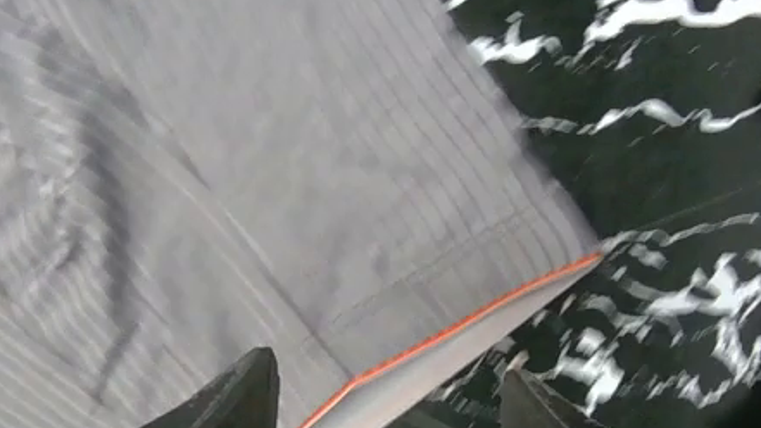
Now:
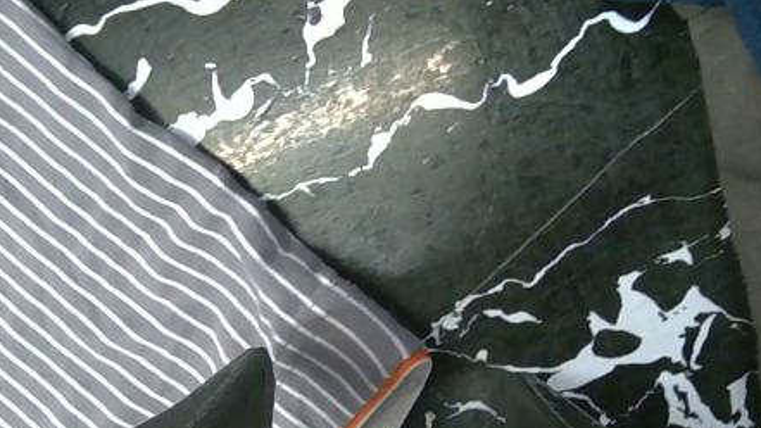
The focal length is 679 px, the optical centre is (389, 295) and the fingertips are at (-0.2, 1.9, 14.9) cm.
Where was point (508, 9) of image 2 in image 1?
[722, 74]
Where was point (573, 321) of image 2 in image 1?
[685, 269]
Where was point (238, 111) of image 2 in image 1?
[521, 55]
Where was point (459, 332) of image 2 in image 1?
[615, 251]
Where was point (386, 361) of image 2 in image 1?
[566, 254]
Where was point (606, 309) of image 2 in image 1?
[707, 269]
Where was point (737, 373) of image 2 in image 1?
out of view
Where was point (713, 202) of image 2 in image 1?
out of view
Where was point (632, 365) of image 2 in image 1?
[707, 308]
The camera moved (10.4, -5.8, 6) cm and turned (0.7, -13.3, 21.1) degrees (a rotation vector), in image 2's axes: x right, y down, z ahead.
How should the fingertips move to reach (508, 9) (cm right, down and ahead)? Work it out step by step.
In image 1: (722, 74)
Lens distortion: small
Corrected for the turn = (722, 74) rotated by (-0.7, 13.3, -21.1) degrees = (817, -97)
Shift in x = 817 - 508 = 309 px
Pixels from centre = 817 - 389 = 428 px
Depth = (focal length · move right - pixels from centre · move ahead) / shift = (679 · 10.4 - 428 · 6) / 309 = (7061.6 - 2568) / 309 = 4493.6 / 309 = 14.5 cm
Right of the camera = (x - centre x) · depth / focal length = (508 - 389) · 14.5 / 679 = 2.5 cm
Down from the camera = (y - centre y) · depth / focal length = (9 - 295) · 14.5 / 679 = -6.1 cm
Offset = (right, down, depth) - fingertips = (2.5, -6.1, 14.5) - (-0.2, 1.9, 14.9) = (2.7, -8.0, -0.4) cm
Would closing now pinch that exact spot? no
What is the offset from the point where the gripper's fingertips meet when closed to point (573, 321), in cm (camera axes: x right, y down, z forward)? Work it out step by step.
In image 1: (685, 269)
Lens distortion: small
Corrected for the turn = (685, 269) rotated by (-0.7, 13.3, -21.1) degrees = (860, 123)
Shift in x = 860 - 573 = 287 px
Pixels from centre = 860 - 389 = 471 px
Depth = (focal length · move right - pixels from centre · move ahead) / shift = (679 · 10.4 - 471 · 6) / 287 = (7061.6 - 2826) / 287 = 4235.6 / 287 = 14.8 cm
Right of the camera = (x - centre x) · depth / focal length = (573 - 389) · 14.8 / 679 = 4.0 cm
Down from the camera = (y - centre y) · depth / focal length = (321 - 295) · 14.8 / 679 = 0.6 cm
Offset = (right, down, depth) - fingertips = (4.0, 0.6, 14.8) - (-0.2, 1.9, 14.9) = (4.2, -1.3, -0.1) cm
Would closing now pinch that exact spot? maybe
